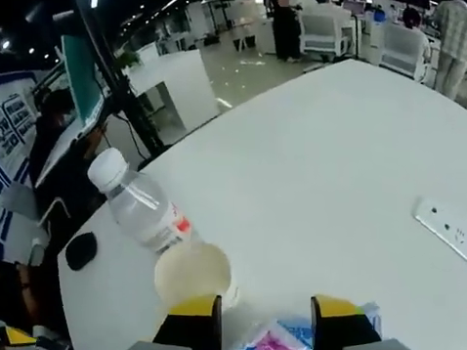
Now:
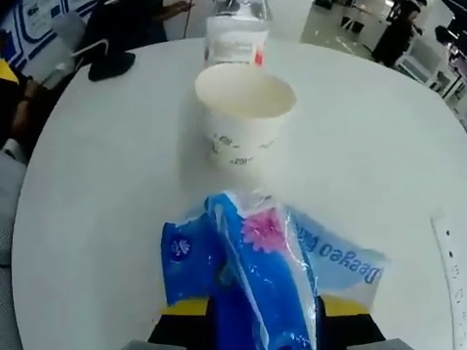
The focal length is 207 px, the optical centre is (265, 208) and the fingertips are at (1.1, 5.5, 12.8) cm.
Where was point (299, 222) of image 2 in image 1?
[293, 324]
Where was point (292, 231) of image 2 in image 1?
[291, 335]
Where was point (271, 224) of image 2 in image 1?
[273, 342]
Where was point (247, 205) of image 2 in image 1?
[251, 339]
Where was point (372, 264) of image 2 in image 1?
[370, 313]
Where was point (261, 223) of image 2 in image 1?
[267, 344]
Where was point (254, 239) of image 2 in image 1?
out of view
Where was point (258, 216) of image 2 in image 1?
[262, 341]
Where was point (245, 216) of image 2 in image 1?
[254, 345]
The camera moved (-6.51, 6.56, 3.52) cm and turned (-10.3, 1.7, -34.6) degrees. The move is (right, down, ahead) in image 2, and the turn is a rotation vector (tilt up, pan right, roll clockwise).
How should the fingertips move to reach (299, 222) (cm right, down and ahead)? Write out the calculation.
Same point in image 1: (293, 324)
Lens distortion: too large to triangulate
Depth by eye: about 15.9 cm
Right of the camera = (x - centre x) * depth / focal length = (299 - 265) * 15.9 / 207 = 2.6 cm
Down from the camera = (y - centre y) * depth / focal length = (222 - 208) * 15.9 / 207 = 1.1 cm
From the fingertips = (right, down, depth) - fingertips = (2.6, 1.1, 15.9) - (1.1, 5.5, 12.8) = (1.5, -4.4, 3.1) cm
Would the fingertips close on that exact spot? no
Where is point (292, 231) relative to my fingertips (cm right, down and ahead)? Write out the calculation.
Same point in image 1: (291, 335)
Lens distortion: too large to triangulate
Depth by eye: about 15.2 cm
Right of the camera = (x - centre x) * depth / focal length = (292 - 265) * 15.2 / 207 = 2.0 cm
Down from the camera = (y - centre y) * depth / focal length = (231 - 208) * 15.2 / 207 = 1.7 cm
From the fingertips = (right, down, depth) - fingertips = (2.0, 1.7, 15.2) - (1.1, 5.5, 12.8) = (0.9, -3.8, 2.4) cm
Would the fingertips close on that exact spot? no
